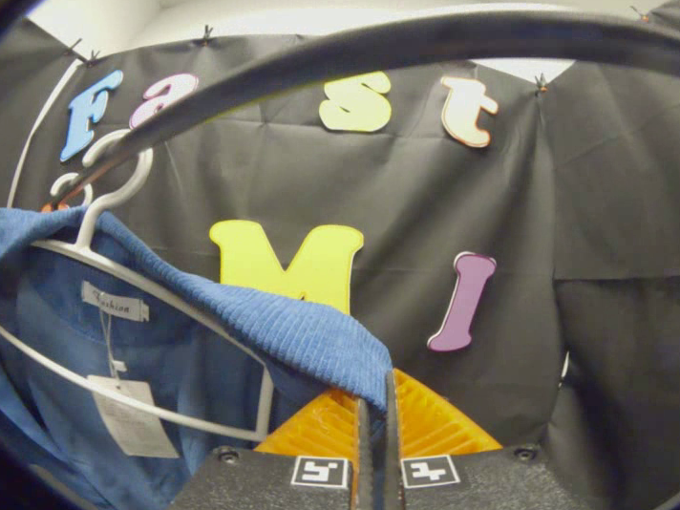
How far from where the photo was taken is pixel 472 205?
709 millimetres

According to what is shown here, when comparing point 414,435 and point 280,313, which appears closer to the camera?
point 414,435

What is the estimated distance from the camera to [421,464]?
0.196ft

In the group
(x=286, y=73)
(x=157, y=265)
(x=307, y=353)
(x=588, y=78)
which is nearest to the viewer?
(x=286, y=73)

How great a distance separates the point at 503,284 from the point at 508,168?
37.5cm

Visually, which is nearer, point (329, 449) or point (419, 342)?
point (329, 449)

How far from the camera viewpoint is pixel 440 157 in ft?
2.307

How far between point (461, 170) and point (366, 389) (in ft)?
2.414

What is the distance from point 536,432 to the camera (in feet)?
2.138

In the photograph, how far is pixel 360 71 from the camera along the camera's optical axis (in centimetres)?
6.2

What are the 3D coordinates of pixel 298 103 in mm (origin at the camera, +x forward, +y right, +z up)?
(681, -115, 430)

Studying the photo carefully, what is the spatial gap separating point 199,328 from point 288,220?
48.3 centimetres

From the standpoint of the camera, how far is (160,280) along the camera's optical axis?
0.522 feet

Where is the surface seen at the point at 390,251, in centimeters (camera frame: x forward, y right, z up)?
(66.8, 11.1, 0.8)

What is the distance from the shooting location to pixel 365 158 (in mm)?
684

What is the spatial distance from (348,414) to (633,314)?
71.4 cm

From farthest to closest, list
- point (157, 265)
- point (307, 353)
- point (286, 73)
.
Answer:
point (157, 265) > point (307, 353) > point (286, 73)

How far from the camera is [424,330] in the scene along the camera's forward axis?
65.7 cm

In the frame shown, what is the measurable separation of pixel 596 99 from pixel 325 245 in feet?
2.919

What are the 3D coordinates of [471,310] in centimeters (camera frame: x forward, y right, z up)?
(67.8, 31.5, -15.6)

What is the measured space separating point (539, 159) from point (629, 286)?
1.748 ft

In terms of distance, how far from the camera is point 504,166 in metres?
0.742

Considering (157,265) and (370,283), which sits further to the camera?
(370,283)
